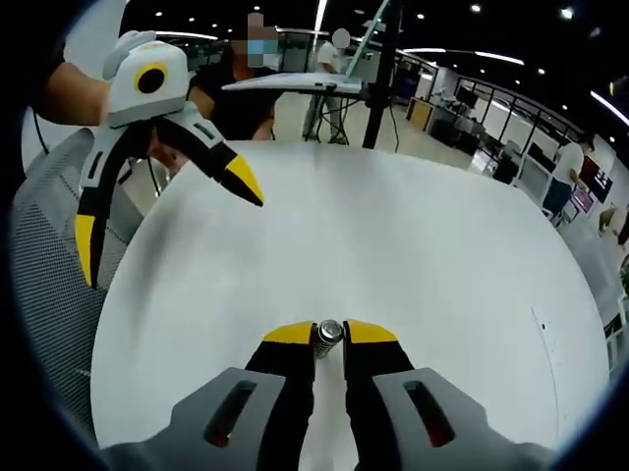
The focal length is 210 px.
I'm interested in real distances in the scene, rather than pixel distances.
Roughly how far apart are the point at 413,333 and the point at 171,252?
26.7 centimetres

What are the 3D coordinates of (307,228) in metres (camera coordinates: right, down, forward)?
(-0.019, -0.004, 0.248)

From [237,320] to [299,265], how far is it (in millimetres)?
83

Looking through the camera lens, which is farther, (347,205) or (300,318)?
(347,205)

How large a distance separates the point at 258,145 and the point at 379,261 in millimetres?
356

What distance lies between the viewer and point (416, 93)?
13.953 feet

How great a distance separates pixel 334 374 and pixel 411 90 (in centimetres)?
605.4

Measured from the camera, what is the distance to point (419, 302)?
0.191 metres

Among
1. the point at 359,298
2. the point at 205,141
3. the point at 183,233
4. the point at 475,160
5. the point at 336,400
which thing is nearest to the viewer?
the point at 336,400

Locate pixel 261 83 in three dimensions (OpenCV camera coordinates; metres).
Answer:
(-0.113, -0.275, 0.304)

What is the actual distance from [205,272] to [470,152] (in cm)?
528.3

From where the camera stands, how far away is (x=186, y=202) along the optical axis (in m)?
0.252

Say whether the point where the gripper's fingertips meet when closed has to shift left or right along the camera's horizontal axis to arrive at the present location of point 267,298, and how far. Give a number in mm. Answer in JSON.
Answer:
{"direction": "left", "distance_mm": 53}

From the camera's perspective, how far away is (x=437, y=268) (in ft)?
0.751

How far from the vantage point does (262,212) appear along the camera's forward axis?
25.9cm

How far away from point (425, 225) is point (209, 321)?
30.1cm

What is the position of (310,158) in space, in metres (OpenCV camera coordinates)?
(-0.025, -0.144, 0.393)

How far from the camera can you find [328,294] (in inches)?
7.39

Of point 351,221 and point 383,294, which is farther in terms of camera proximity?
point 351,221

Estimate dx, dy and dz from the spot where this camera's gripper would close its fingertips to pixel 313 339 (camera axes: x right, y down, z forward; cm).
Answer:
(-0.9, -1.1, -3.6)

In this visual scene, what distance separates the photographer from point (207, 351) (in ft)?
0.421

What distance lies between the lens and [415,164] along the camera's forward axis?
1.534 ft

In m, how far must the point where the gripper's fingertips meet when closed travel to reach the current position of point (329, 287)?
0.069

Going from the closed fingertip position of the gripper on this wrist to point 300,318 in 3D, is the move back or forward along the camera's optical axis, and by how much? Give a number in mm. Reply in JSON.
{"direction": "forward", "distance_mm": 41}

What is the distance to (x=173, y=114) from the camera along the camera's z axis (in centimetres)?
13.1

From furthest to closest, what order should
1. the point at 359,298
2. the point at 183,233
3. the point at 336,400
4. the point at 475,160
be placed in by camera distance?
the point at 475,160 > the point at 183,233 > the point at 359,298 > the point at 336,400

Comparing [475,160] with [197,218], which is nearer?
[197,218]
